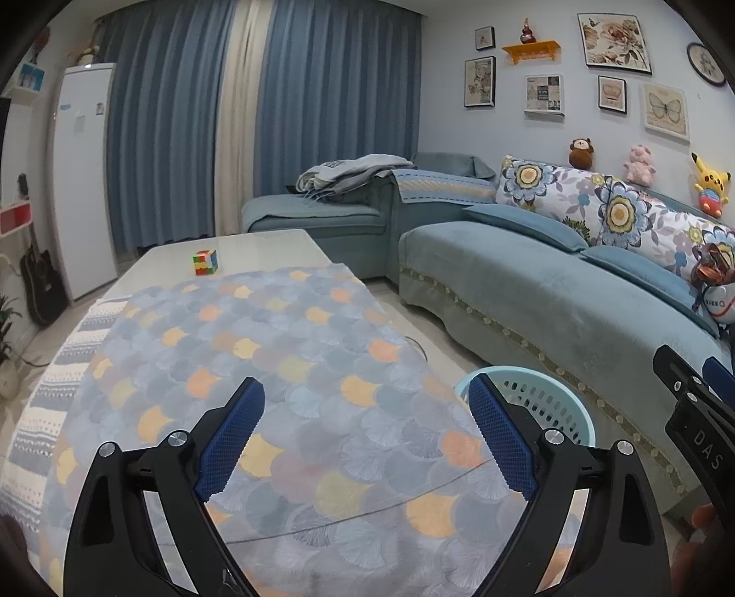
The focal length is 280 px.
1. Estimate depth: the spot at pixel x=267, y=188. In m, please.
Roughly 2.08 metres.
2. How much distance separates the camera from the spot at pixel x=218, y=163 (m)?
Roughly 1.79 metres.
3. Give me the depth of the spot at pixel x=302, y=140. In m, please.
Roughly 2.02 metres.
4. The spot at pixel x=267, y=188 from the spot at pixel x=516, y=292, distance (m)?
Roughly 2.03 metres.
5. How far is the spot at pixel x=518, y=283 from me, looking through this camera (m)?
Roughly 0.79 metres.
6. So how far is the spot at pixel x=218, y=163 from the spot at pixel x=482, y=205 (m)?
Roughly 1.91 metres.
7. Work out which of the spot at pixel x=287, y=69 and the spot at pixel x=516, y=292 is closer to the camera.
The spot at pixel x=516, y=292.
